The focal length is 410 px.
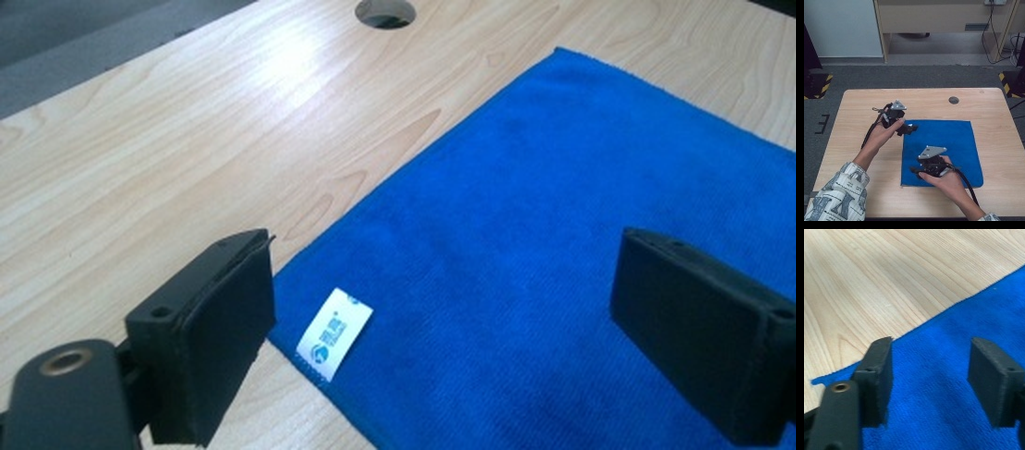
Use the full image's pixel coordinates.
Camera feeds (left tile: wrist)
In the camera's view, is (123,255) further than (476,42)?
No

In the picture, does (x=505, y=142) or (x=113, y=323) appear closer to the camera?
(x=113, y=323)

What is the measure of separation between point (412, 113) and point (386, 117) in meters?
0.018

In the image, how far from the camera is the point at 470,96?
10.98 inches

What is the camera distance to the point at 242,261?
80 mm

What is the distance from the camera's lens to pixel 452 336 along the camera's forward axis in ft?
0.609

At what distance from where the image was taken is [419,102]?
27.3 centimetres

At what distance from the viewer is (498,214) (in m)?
0.225

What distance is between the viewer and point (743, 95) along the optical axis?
29.7 centimetres

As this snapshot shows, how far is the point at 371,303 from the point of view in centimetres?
19.2

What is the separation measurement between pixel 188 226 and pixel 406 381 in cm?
13.7

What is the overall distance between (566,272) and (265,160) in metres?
0.178

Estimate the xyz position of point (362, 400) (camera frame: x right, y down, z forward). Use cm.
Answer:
(-1.5, 7.3, 17.0)

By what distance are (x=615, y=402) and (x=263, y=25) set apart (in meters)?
0.332

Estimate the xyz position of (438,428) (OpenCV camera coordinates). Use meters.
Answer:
(0.016, 0.083, 0.165)

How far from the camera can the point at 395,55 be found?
0.982 ft

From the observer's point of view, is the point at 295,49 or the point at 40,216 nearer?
the point at 40,216
